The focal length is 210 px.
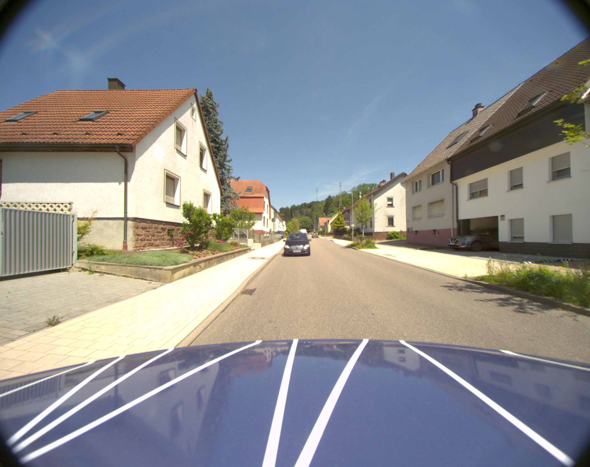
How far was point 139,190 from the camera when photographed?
7.87 meters

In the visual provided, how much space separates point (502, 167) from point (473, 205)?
9.33 ft

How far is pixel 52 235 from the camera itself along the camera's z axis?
510 centimetres

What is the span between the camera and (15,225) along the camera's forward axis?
4.47 meters

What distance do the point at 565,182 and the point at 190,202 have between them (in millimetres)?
17949

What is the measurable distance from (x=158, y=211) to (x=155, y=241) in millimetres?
1267

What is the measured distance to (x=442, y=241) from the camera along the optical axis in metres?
17.3

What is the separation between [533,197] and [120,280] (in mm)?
17762

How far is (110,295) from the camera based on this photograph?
187 inches

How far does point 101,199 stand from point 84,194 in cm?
64

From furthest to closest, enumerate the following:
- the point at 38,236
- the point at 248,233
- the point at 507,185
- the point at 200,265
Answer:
the point at 248,233 > the point at 507,185 > the point at 200,265 > the point at 38,236

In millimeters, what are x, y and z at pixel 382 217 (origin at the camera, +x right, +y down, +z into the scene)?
(13655, -2814, 32594)

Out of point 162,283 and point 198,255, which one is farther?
point 198,255

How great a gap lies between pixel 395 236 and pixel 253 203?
22.8 metres

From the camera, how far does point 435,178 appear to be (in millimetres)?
19019

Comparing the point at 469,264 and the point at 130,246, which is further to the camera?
the point at 469,264

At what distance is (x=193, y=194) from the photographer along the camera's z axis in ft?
38.7

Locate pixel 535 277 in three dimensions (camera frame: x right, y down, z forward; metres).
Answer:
(6.21, 1.09, 5.39)

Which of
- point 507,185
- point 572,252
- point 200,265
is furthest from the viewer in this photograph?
point 507,185

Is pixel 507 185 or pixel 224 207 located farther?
pixel 224 207

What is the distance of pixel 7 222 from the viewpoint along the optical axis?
4.35 m

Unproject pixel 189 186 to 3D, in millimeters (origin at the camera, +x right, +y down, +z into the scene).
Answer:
(-5831, -2677, 11352)

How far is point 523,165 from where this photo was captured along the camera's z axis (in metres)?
11.0
